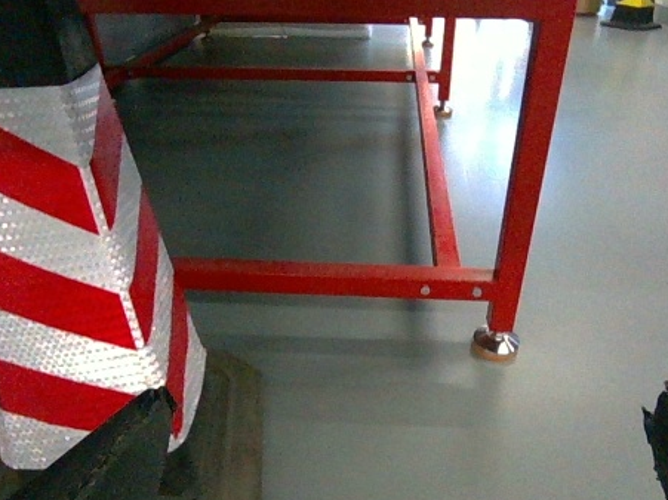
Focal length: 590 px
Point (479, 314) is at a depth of 108.9 centimetres.
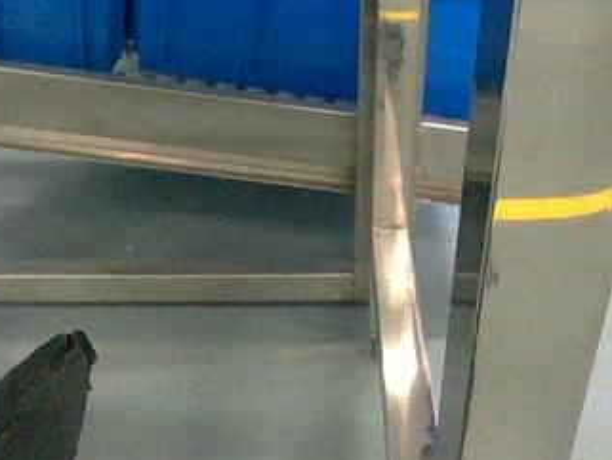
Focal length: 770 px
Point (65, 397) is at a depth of 9.9 centimetres.
